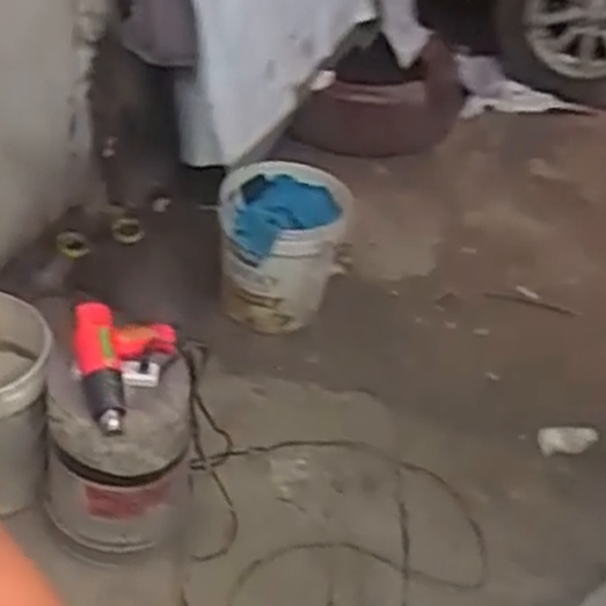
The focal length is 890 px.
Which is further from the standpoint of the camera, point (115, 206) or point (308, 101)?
point (308, 101)

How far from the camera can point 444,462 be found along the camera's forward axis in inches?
80.31

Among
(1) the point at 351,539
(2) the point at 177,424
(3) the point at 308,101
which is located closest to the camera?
(2) the point at 177,424

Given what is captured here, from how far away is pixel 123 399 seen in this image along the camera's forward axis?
1436 millimetres

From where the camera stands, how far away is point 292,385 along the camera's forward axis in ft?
7.128

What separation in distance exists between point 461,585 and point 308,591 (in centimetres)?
33.5

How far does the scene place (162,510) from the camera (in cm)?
163.8

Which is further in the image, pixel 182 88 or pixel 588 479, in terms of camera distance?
pixel 182 88

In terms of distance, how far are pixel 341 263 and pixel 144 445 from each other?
1213mm

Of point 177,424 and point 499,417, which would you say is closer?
point 177,424

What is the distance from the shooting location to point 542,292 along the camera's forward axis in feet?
8.644

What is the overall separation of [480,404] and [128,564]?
0.978 meters

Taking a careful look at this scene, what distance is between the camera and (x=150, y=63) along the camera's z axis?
7.681 ft

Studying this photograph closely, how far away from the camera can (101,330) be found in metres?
1.497

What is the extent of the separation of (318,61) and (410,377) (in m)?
1.061

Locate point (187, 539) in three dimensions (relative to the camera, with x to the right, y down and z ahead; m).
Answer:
(-0.228, 0.472, 1.734)

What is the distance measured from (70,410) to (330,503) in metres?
0.650

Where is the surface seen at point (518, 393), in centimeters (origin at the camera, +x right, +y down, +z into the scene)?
(52.3, 22.9, 226.7)

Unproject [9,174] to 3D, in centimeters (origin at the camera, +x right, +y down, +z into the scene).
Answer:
(-62.6, -27.3, 191.7)

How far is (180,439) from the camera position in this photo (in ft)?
5.107

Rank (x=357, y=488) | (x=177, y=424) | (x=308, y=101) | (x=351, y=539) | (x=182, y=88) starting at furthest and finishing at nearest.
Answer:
(x=308, y=101), (x=182, y=88), (x=357, y=488), (x=351, y=539), (x=177, y=424)

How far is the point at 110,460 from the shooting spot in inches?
58.76

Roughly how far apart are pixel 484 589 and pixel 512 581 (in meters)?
0.067
